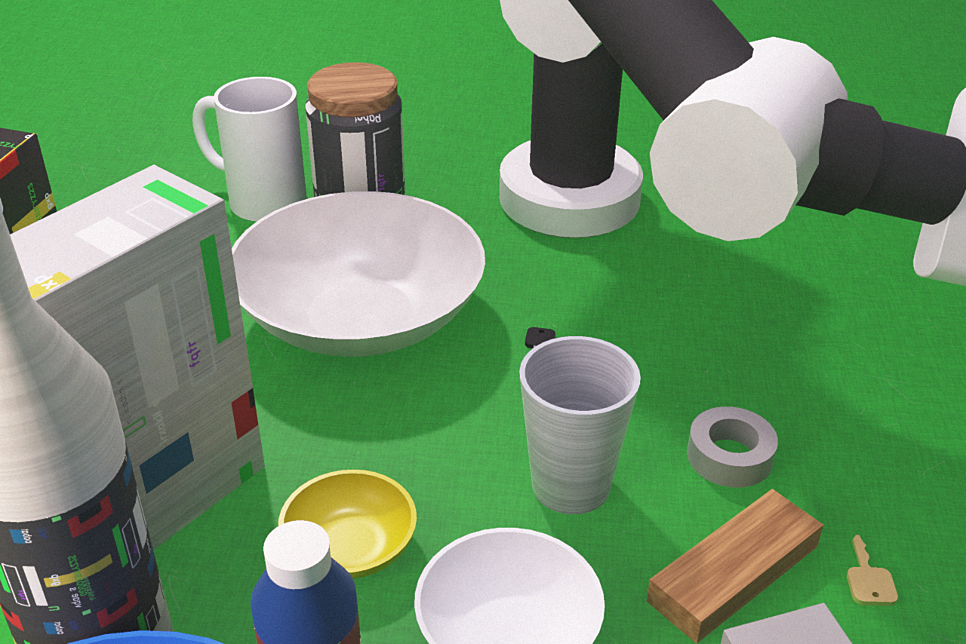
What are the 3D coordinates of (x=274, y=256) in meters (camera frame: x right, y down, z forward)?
(-0.160, -0.050, 0.876)

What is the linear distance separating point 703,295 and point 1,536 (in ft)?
1.82

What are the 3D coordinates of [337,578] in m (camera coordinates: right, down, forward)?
(-0.069, 0.121, 0.540)

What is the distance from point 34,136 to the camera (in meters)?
0.82

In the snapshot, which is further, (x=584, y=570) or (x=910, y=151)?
(x=910, y=151)

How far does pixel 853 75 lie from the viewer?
119.6cm

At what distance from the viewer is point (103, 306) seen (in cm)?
57.5

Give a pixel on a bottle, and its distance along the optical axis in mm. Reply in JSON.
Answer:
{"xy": [303, 590], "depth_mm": 526}

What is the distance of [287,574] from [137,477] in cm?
16.8

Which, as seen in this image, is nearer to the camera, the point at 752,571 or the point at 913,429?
the point at 752,571

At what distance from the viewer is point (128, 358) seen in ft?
1.98

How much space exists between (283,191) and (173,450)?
0.35 meters

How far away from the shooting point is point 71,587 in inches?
20.88

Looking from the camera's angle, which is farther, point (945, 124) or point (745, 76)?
point (945, 124)

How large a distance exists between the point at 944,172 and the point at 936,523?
0.22 meters

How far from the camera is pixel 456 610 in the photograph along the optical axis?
25.20 inches

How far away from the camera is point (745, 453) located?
0.72 m

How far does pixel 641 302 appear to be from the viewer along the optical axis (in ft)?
2.88
